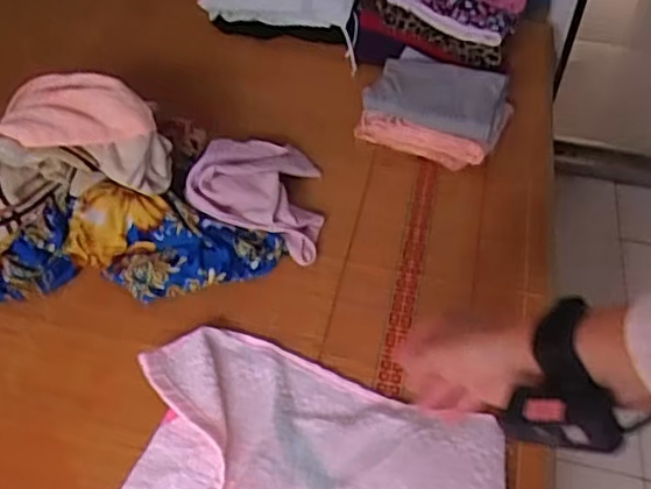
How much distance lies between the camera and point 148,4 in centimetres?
129.7

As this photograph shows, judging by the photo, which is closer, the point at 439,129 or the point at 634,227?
the point at 439,129

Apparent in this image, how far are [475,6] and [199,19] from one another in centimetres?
46.2

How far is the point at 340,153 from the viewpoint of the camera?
1084 mm

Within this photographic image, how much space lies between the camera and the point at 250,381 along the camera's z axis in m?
0.794

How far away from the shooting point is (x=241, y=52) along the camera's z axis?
1195mm

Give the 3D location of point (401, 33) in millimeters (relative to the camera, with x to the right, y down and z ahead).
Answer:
(118, -331, 1156)

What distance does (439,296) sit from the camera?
89.1cm

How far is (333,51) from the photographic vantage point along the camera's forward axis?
1.224 meters

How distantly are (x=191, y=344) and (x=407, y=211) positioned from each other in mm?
353

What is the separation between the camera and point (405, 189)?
1030mm

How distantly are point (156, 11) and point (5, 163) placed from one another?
0.559 meters

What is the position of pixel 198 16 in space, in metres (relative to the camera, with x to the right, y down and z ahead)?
(-0.220, -0.395, 1.260)

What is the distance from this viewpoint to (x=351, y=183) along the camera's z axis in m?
1.029

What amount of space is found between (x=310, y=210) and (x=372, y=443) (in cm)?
33.5

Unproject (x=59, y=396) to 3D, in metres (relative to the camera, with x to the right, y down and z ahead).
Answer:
(-0.282, 0.162, 0.777)

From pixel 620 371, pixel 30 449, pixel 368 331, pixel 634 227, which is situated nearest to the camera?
pixel 620 371

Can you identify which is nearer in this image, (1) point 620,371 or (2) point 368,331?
(1) point 620,371

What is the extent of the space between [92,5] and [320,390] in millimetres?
895

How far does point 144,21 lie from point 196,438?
32.81 inches

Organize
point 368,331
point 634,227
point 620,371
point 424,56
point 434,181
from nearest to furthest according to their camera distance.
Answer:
point 620,371 < point 368,331 < point 434,181 < point 424,56 < point 634,227

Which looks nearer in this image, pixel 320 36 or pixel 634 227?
pixel 320 36

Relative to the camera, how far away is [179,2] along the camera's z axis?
1.290 meters
